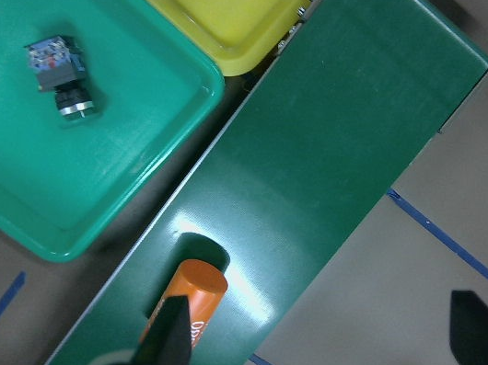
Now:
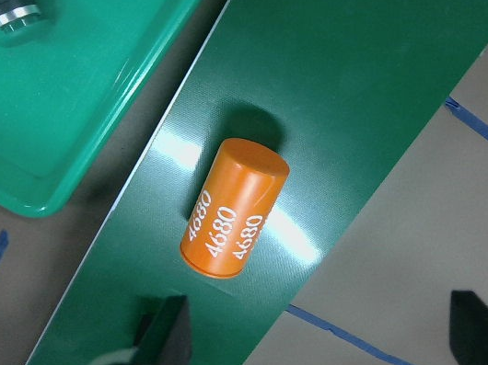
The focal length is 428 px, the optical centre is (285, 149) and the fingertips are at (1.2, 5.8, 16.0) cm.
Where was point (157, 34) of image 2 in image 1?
[177, 130]
